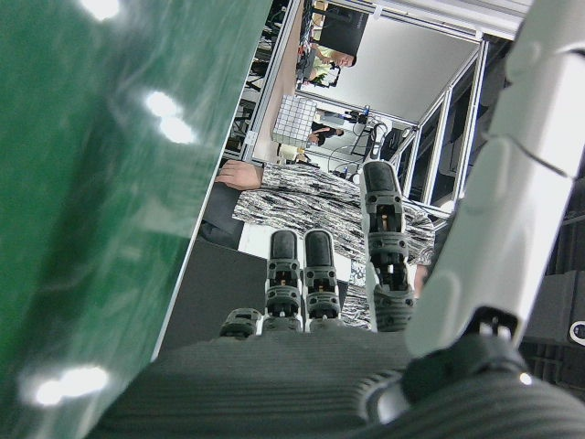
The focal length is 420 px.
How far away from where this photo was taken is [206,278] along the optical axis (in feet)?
1.726

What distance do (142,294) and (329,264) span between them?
11.9 centimetres

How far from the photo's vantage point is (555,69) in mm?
70

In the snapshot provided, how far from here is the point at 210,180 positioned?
0.267 metres

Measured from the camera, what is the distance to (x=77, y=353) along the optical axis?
108 mm

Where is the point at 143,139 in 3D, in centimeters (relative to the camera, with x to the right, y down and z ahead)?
(-3.9, -2.1, 10.9)

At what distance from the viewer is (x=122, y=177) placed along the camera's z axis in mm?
102

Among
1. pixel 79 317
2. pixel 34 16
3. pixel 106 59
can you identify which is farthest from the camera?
pixel 79 317

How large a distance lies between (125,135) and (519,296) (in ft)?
0.282

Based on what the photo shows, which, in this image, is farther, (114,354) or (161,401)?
(114,354)

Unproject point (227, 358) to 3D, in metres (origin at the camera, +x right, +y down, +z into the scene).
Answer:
(-0.013, 0.027, 0.084)

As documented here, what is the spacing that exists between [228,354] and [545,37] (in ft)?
0.271

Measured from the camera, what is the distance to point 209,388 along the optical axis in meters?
0.076

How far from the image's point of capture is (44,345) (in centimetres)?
8.7

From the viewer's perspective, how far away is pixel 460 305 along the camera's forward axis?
7.0 cm

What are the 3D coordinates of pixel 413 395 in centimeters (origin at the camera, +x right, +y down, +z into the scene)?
(2.0, 2.9, 7.2)

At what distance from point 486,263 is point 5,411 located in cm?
9.1

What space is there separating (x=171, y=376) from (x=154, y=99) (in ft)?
0.222

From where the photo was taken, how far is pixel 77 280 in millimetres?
94

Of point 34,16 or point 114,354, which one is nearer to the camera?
point 34,16

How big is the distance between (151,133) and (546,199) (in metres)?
0.093

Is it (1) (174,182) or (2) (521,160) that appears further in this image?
(1) (174,182)

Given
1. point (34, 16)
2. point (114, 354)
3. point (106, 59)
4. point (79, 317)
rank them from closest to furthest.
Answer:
1. point (34, 16)
2. point (106, 59)
3. point (79, 317)
4. point (114, 354)
